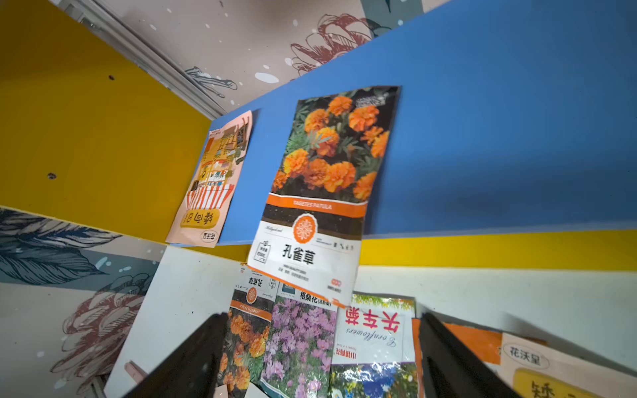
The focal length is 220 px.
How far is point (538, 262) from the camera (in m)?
0.209
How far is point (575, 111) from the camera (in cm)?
12.2
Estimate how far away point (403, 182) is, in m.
0.161
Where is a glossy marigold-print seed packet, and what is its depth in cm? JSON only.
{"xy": [306, 246], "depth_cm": 18.1}
